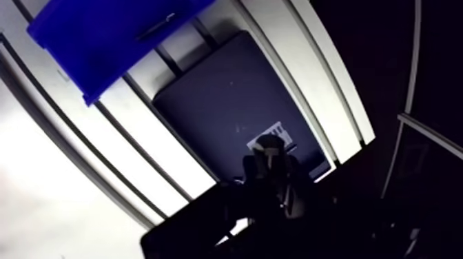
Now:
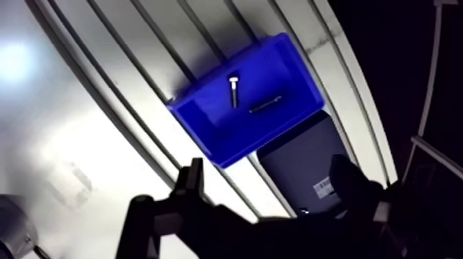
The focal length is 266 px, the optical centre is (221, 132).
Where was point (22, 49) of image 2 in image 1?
out of view
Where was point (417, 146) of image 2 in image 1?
[404, 124]
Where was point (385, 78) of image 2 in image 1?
[364, 50]
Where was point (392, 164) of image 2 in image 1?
[364, 113]
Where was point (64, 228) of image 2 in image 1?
out of view
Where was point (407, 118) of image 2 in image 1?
[392, 94]
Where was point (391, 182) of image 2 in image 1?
[367, 142]
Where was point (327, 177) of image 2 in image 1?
[266, 129]
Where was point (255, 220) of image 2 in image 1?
[175, 194]
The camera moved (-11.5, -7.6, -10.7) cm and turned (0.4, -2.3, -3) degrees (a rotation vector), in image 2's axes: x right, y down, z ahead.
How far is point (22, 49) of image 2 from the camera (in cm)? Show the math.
In image 1: out of view, so can't triangulate
Depth by eye ≈ 30.8 cm
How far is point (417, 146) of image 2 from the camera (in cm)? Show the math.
In image 1: (404, 124)
Lens distortion: too large to triangulate
Depth by eye ≈ 152.1 cm
